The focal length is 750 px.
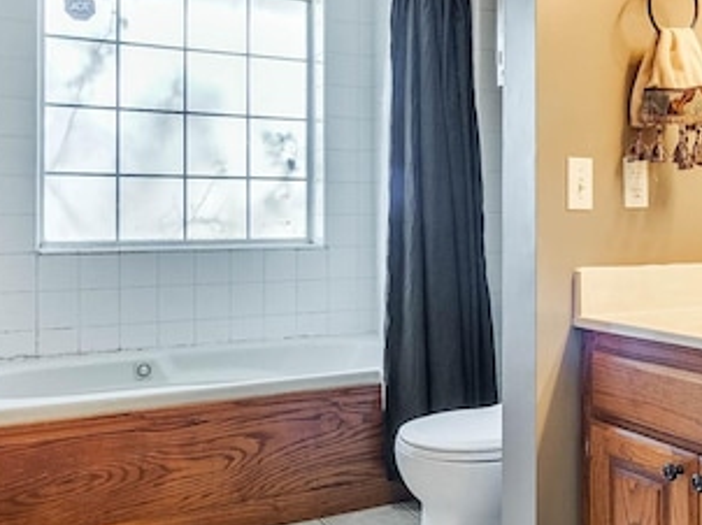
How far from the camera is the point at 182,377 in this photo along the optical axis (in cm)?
345

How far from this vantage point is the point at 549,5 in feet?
5.14

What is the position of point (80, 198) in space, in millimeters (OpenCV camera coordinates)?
(-1156, -284, 3451)

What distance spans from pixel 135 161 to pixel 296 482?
5.47 ft

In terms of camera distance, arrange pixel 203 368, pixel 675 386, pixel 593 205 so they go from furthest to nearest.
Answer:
pixel 203 368 → pixel 593 205 → pixel 675 386

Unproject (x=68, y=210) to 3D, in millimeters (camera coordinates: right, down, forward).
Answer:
(-1198, -231, 3435)

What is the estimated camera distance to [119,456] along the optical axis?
252cm

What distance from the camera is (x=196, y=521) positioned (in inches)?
103

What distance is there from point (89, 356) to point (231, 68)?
4.80 ft

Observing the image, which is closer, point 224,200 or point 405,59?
point 405,59

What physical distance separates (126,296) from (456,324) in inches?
59.0

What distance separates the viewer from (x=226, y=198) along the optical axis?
3.69 meters

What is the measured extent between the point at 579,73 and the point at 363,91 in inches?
89.6

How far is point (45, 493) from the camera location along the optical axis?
246cm

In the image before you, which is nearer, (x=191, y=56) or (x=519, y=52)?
(x=519, y=52)

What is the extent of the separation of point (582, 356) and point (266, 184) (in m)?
2.38

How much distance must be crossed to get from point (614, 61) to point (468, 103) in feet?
4.26

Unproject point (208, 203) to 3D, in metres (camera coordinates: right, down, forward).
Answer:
(-0.65, -0.28, 3.66)

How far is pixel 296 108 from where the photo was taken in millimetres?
3790

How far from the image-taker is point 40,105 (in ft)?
11.0

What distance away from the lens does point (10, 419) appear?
2.42 meters

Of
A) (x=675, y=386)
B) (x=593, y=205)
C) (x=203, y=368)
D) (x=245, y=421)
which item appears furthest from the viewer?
(x=203, y=368)
